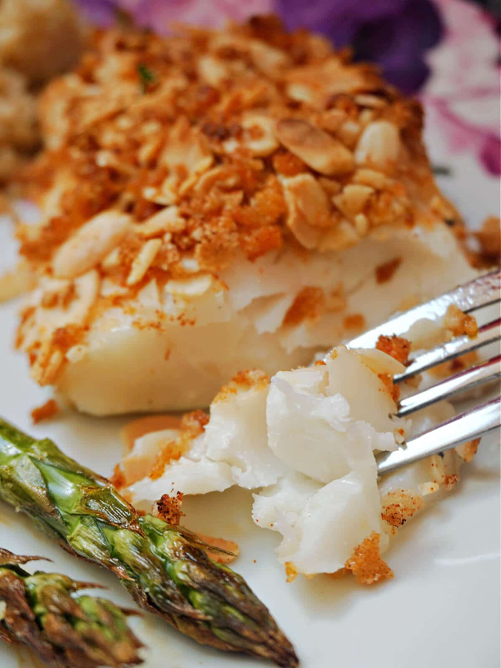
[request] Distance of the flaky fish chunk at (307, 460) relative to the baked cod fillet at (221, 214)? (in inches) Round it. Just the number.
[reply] 2
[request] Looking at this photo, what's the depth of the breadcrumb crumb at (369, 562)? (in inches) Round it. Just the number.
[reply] 6
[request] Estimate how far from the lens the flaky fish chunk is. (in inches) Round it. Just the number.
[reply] 6
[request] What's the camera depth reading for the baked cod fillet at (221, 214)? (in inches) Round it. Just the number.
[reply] 7
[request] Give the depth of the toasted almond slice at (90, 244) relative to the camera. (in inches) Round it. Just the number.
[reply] 7
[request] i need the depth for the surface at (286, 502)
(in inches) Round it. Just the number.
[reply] 6
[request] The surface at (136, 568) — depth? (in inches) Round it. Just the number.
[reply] 6
